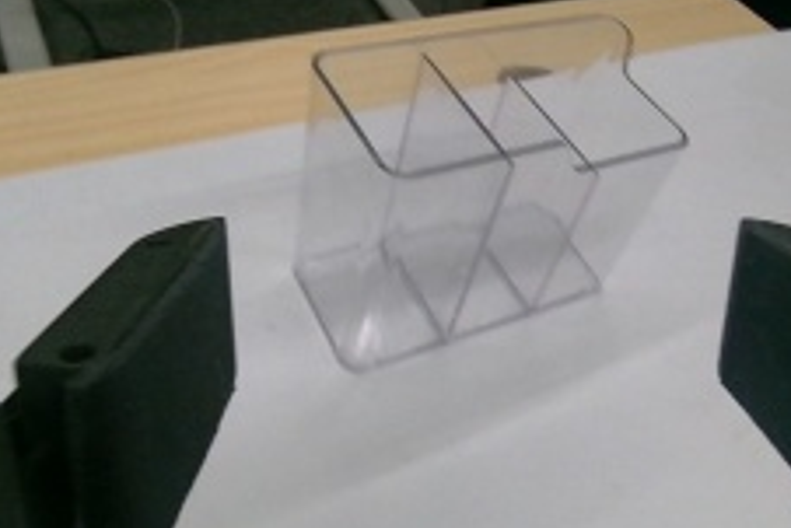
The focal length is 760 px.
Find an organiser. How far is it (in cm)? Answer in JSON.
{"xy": [484, 201], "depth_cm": 24.5}
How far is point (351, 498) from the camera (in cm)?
25.3
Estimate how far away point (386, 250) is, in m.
0.242
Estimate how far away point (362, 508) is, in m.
0.251
